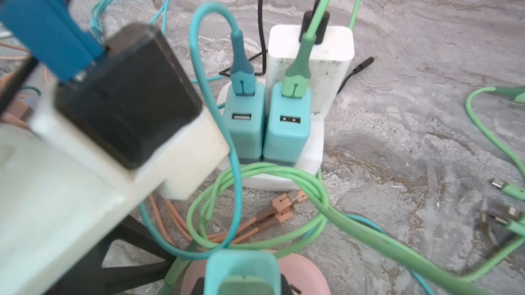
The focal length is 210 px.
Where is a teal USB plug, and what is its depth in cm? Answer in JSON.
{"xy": [289, 117], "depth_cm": 13.4}
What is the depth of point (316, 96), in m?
0.160
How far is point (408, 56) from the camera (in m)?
0.241
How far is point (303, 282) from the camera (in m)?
0.135
